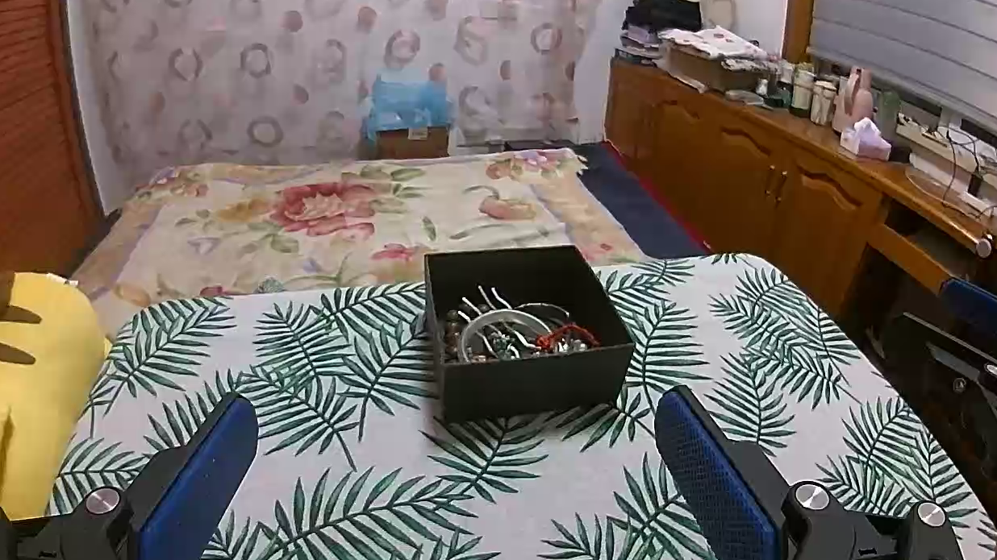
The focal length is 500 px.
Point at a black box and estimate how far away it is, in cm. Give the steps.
Pixel: (559, 275)
Opposite edges: (433, 338), (620, 318)
Apparent span = sqrt((620 - 433)^2 + (338 - 318)^2) = 188 px
Actual span: about 14.6 cm
Distance from the camera = focal length * actual span / apparent span = 500 * 14.6 / 188 = 38.8 cm
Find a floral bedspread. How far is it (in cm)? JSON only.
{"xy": [205, 228], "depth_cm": 108.8}
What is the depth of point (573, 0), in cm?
199.3
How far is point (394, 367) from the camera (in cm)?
36.6
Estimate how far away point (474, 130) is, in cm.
222.2
